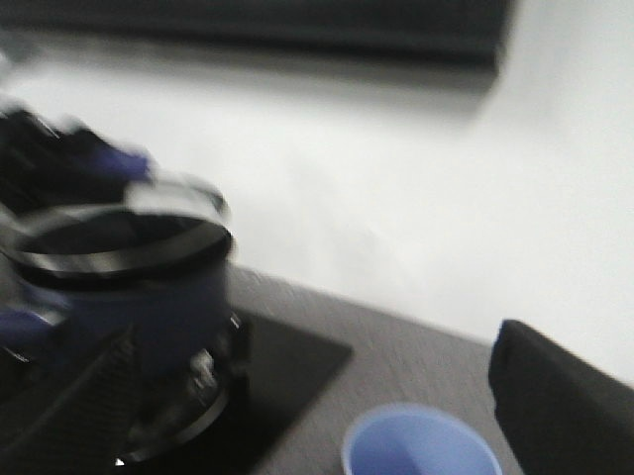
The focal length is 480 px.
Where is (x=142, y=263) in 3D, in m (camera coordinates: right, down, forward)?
(-0.128, 0.026, 0.347)

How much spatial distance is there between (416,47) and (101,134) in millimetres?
515

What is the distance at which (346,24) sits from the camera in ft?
1.601

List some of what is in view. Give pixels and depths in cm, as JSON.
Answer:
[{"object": "pot", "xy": [130, 287], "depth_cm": 33.2}, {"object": "pale blue cup", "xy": [421, 445], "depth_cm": 29.9}]

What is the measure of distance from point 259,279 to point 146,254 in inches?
12.18

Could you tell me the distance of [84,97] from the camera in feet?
2.414

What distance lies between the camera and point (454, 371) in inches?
19.63

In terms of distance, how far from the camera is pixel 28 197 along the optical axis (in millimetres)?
330

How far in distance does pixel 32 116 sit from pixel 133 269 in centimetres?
13.6

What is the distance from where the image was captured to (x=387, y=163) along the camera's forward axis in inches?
21.82

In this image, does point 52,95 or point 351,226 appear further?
point 52,95

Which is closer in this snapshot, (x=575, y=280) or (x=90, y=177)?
(x=90, y=177)

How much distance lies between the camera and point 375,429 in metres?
0.291

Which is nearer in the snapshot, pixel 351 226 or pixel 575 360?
pixel 575 360

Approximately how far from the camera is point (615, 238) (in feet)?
1.570

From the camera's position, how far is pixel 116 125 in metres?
0.724

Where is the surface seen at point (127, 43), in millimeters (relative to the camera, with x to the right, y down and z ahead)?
(-266, -254, 673)

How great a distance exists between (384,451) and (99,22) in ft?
1.922
